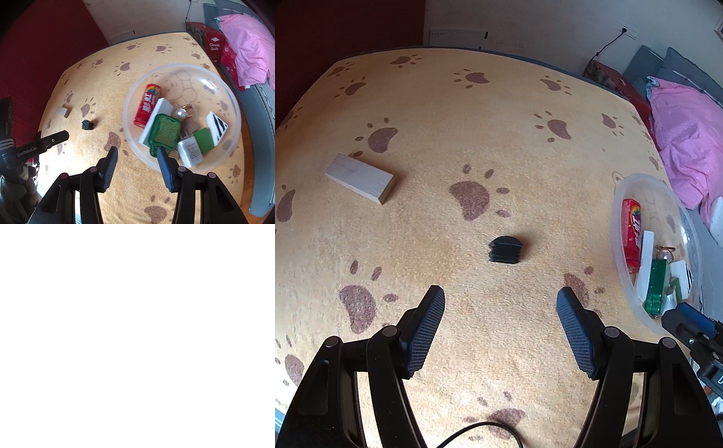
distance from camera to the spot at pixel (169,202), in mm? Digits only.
139

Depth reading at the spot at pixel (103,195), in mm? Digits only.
176

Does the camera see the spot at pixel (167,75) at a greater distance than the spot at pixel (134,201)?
yes

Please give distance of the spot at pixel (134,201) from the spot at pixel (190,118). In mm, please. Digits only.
180

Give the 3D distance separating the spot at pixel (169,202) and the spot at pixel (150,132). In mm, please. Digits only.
130

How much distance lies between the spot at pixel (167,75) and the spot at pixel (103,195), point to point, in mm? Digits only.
317

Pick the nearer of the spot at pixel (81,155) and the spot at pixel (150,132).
spot at pixel (150,132)

